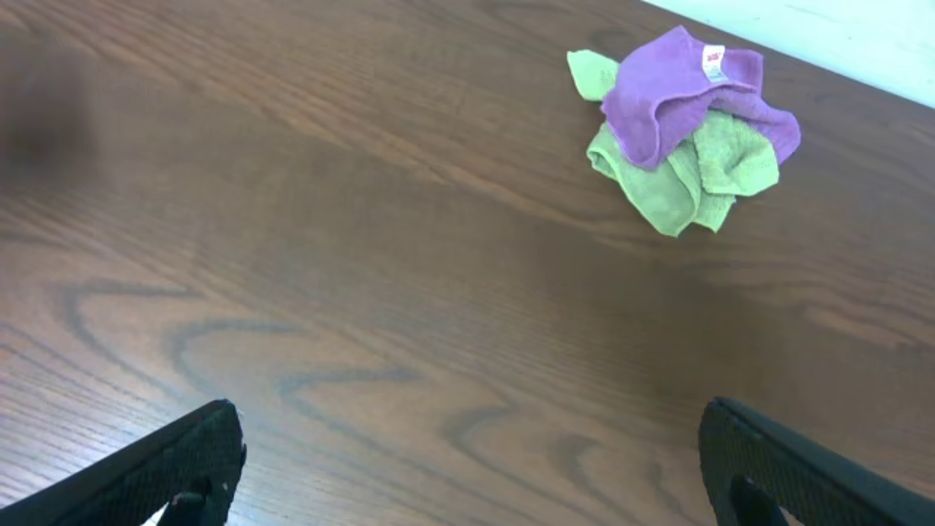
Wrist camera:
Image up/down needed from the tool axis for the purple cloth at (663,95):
Up.
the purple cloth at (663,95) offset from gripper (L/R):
Right: 18.0 cm.
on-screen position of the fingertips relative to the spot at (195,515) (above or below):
Above.
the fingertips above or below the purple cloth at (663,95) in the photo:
Below.
